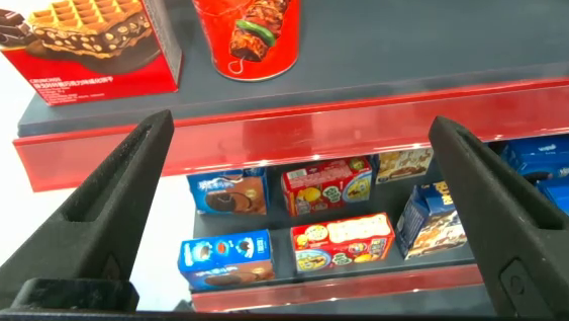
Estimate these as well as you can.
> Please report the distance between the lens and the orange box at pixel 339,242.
45.3 cm.
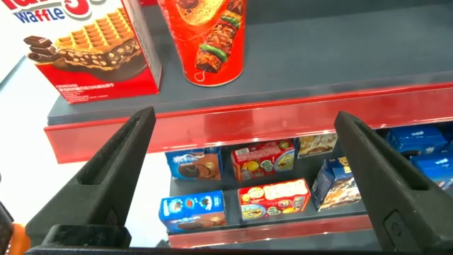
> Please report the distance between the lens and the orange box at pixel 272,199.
45.4 cm.
